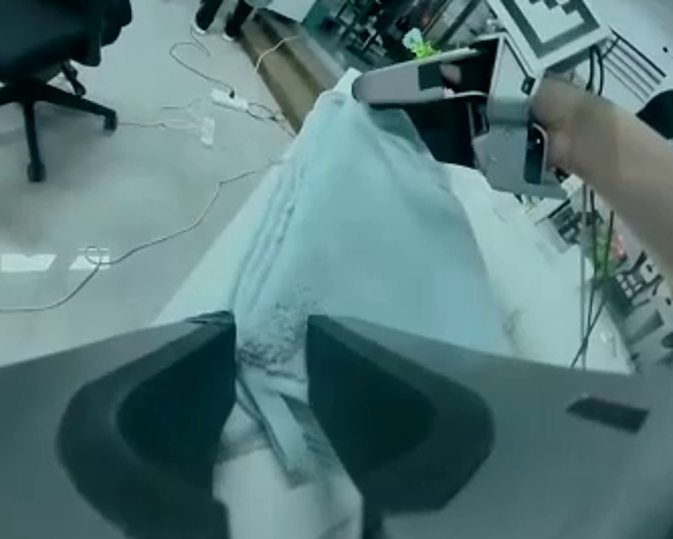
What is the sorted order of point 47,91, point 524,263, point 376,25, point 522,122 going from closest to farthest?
point 522,122 < point 524,263 < point 47,91 < point 376,25

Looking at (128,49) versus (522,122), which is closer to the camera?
(522,122)

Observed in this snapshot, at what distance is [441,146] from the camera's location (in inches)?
10.03

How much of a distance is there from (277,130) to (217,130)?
425 millimetres

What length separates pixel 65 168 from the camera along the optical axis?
0.71m

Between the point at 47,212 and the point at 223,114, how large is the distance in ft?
3.33

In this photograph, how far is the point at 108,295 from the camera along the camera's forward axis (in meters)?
0.70

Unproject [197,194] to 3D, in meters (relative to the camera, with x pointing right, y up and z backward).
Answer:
(-0.515, 0.261, -1.030)

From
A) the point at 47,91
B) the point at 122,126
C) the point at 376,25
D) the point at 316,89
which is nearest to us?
the point at 47,91

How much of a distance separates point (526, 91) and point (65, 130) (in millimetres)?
1278

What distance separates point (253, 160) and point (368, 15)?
3.23 metres

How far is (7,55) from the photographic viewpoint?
0.28 m

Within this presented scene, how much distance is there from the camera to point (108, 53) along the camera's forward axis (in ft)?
3.23

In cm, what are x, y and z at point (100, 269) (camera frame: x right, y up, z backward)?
(-64.1, -3.9, -70.4)

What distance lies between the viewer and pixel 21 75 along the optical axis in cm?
34.2

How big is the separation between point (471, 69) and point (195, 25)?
8.127ft

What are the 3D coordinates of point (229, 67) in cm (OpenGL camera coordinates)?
(-67.6, 131.0, -160.9)

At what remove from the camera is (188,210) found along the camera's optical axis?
0.98m

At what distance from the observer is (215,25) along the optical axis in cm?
181.6

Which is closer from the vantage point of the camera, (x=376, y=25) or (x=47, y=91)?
(x=47, y=91)

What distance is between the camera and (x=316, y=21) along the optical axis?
8.035 feet

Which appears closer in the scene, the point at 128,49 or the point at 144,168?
the point at 144,168

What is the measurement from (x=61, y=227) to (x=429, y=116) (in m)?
0.95
